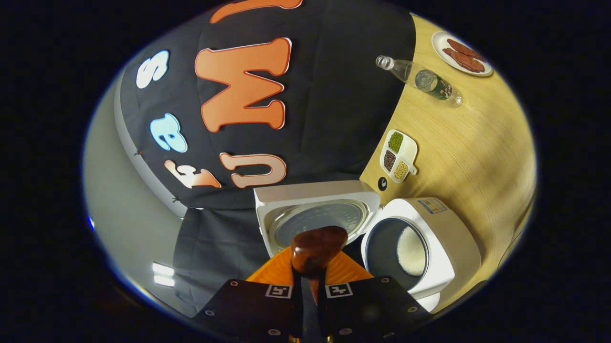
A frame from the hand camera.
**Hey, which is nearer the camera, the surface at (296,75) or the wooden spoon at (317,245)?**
The wooden spoon at (317,245).

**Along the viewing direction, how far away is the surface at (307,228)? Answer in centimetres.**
About 28.0 cm.

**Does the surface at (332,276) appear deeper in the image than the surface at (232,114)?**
No.

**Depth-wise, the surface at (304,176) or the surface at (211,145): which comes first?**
The surface at (211,145).

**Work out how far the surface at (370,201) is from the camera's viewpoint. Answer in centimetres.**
About 25.3 cm.

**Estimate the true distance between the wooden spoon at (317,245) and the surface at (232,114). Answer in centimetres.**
About 51.9 cm.

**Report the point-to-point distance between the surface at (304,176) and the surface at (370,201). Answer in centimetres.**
About 49.0 cm.

